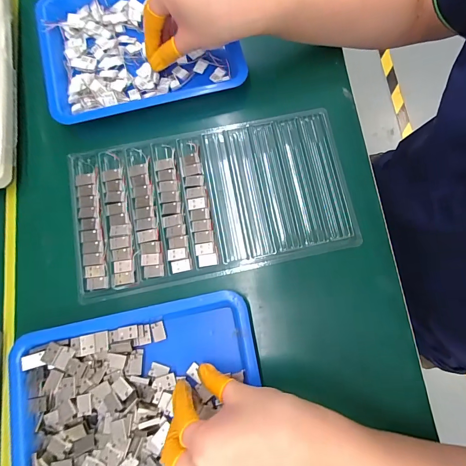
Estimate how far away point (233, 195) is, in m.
0.33
